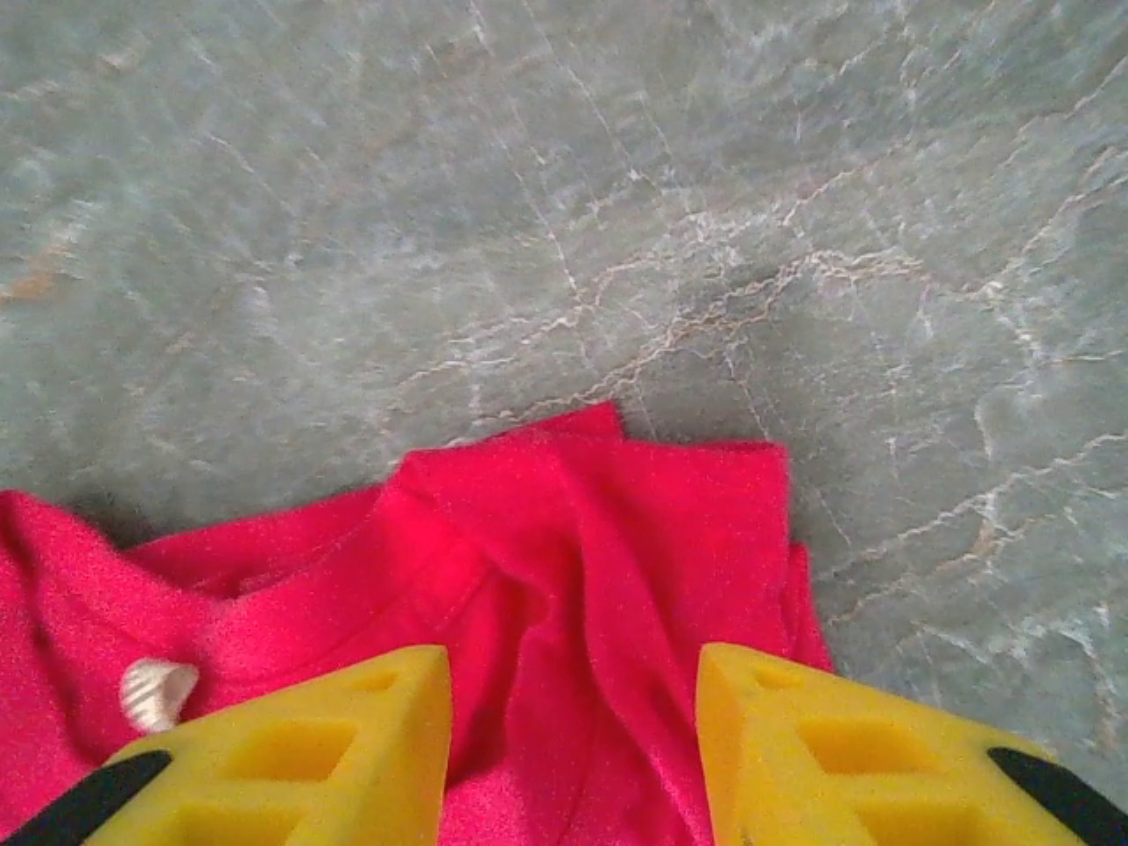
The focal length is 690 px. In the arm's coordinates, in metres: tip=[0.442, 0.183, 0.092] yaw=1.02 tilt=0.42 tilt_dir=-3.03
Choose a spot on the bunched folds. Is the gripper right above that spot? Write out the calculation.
Bunched folds: pixel (600, 547)
Going straight down, the gripper lands at: (630, 572)
Gap right in the image ≈ -0.005 m
Gap up in the image ≈ 0.005 m
Image right, in the arm's axes = (cos(yaw), sin(yaw)) = (cos(1.02), sin(1.02)) = (0.523, 0.852)
Image up, in the arm's axes = (-sin(yaw), cos(yaw)) = (-0.852, 0.523)
Move = gap right * image right + gap up * image up = -0.005 * (0.523, 0.852) + 0.005 * (-0.852, 0.523) = (-0.007, -0.002) m
Target = tip + move = (0.442, 0.183) + (-0.007, -0.002) = (0.435, 0.181) m
Length of the move = sqrt((-0.007)^2 + (-0.002)^2) = 0.007 m
Lined up (within 0.02 m)? 0.007 < 0.02, so yes
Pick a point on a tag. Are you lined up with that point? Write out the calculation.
Tag: pixel (154, 691)
Going straight down, the gripper lands at: (630, 572)
Gap right in the image ≈ -0.099 m
Gap up in the image ≈ -0.030 m
Image right, in the arm's axes = (cos(yaw), sin(yaw)) = (cos(1.02), sin(1.02)) = (0.523, 0.852)
Image up, in the arm's axes = (-sin(yaw), cos(yaw)) = (-0.852, 0.523)
Move = gap right * image right + gap up * image up = -0.099 * (0.523, 0.852) + (-0.030) * (-0.852, 0.523) = (-0.026, -0.100) m
Target = tip + move = (0.442, 0.183) + (-0.026, -0.100) = (0.416, 0.083) m
Length of the move = sqrt((-0.026)^2 + (-0.100)^2) = 0.103 m
Lined up (within 0.02 m)? 0.103 >= 0.02, so no
